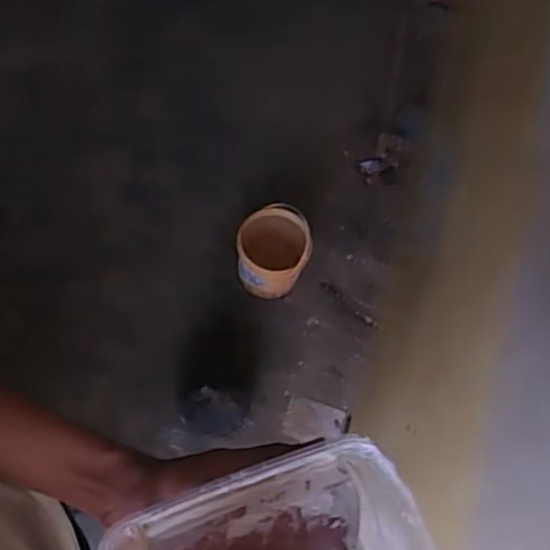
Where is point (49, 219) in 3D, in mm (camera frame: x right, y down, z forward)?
(-508, -126, 1530)

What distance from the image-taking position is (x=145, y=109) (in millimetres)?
1850

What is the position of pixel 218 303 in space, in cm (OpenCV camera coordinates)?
(-13.1, 6.6, 159.5)

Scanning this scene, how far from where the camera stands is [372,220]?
5.371 feet

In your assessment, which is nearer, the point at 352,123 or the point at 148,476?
the point at 148,476

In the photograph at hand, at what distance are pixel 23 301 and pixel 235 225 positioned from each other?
497mm

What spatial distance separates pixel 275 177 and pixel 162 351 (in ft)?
1.595

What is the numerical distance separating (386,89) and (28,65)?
3.063ft

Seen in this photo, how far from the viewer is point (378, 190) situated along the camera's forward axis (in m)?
1.683

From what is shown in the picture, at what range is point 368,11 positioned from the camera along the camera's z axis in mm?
1955

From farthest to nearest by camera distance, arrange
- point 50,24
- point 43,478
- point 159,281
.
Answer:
point 50,24
point 159,281
point 43,478

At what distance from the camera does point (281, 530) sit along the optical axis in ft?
1.219

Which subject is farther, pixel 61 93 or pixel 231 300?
pixel 61 93

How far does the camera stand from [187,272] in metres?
1.576

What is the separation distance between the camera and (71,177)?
1.553 metres

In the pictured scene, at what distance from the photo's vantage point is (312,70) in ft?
6.310

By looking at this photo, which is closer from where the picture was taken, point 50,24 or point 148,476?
point 148,476

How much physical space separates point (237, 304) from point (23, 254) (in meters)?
0.499

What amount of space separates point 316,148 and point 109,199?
53.6 cm

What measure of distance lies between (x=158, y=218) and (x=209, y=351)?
33.1cm

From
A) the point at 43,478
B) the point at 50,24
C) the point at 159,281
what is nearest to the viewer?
the point at 43,478

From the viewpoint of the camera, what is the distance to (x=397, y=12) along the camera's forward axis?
6.342 ft

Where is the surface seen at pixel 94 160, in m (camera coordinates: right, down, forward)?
(-0.417, -0.265, 1.581)
